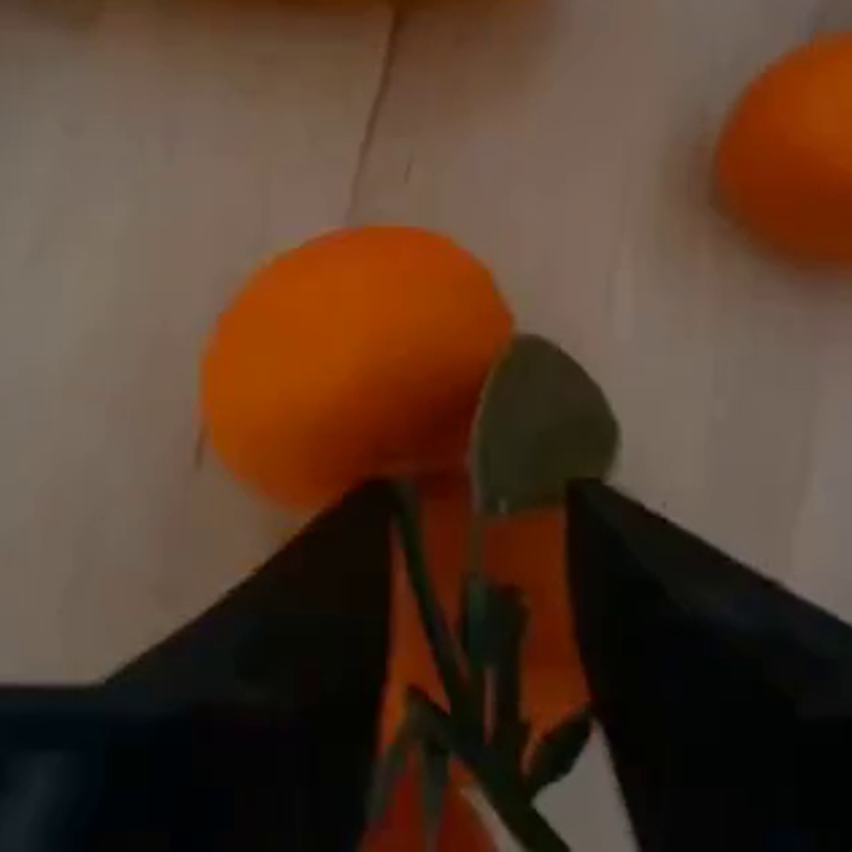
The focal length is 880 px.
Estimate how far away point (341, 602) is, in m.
0.073
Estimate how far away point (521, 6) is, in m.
0.155
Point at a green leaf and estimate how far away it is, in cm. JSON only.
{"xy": [543, 421], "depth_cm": 10.9}
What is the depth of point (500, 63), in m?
0.153
